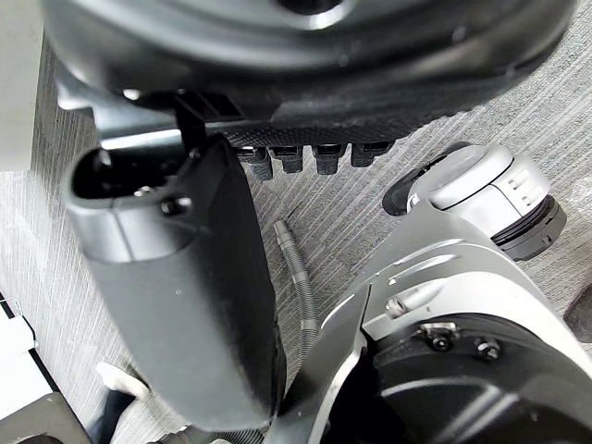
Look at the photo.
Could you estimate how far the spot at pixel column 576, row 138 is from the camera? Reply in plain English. The distance between the lens and the spot at pixel column 576, row 138 is 0.468 meters.
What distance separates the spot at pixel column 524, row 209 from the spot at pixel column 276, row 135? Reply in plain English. In the real scene, the spot at pixel column 524, row 209 and the spot at pixel column 276, row 135 are separated by 0.232 meters, point to point.
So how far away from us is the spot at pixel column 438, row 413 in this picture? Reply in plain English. The spot at pixel column 438, row 413 has a depth from the camera of 0.091 meters.
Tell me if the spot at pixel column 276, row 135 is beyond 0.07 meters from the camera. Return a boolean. True
